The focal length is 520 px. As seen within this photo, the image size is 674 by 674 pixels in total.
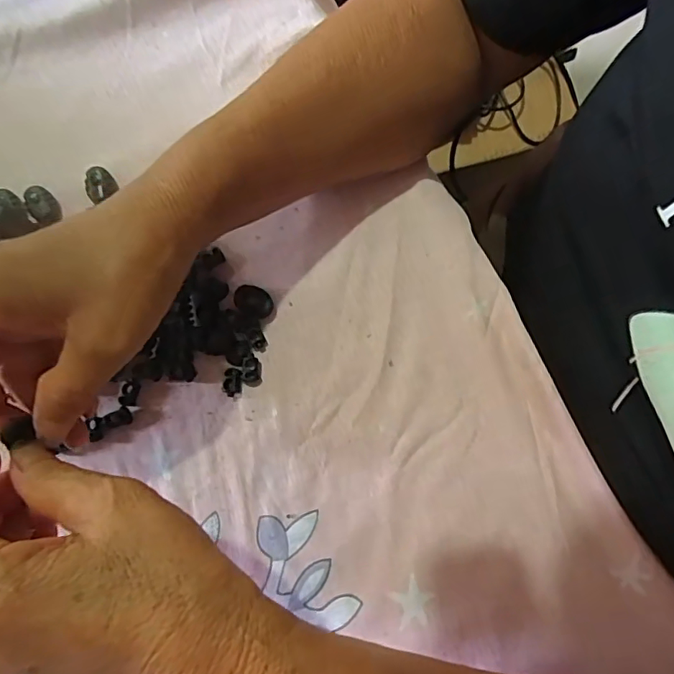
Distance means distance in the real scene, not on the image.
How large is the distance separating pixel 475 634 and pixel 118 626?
0.595ft

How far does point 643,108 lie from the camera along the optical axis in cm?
21.5

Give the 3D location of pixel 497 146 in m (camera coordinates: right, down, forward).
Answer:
(0.178, -0.212, 0.578)

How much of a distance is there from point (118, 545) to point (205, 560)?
0.03 metres

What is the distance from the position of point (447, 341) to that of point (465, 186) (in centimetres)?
34.6

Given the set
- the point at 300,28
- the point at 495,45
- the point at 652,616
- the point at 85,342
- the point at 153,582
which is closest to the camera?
the point at 153,582

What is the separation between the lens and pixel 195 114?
13.13 inches

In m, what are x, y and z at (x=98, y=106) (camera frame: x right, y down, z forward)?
(-0.154, -0.149, 0.336)

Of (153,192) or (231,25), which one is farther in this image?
(231,25)

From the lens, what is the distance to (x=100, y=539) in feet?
0.58

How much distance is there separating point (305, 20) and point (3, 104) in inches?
7.99

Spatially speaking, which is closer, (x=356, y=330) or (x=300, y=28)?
(x=356, y=330)

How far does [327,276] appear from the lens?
1.000 ft

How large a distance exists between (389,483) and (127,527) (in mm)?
142

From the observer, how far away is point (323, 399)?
0.29 m

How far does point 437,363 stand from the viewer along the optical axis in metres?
0.29

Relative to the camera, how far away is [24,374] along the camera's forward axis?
245 millimetres

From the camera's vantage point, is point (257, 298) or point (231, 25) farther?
point (231, 25)

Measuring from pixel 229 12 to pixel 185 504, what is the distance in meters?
0.31

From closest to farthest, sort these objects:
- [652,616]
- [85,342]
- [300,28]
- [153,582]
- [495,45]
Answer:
[153,582], [85,342], [652,616], [495,45], [300,28]

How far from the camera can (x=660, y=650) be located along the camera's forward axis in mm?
253

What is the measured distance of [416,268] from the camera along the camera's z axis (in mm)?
304

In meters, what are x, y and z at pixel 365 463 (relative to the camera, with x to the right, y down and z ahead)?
(0.016, 0.070, 0.281)
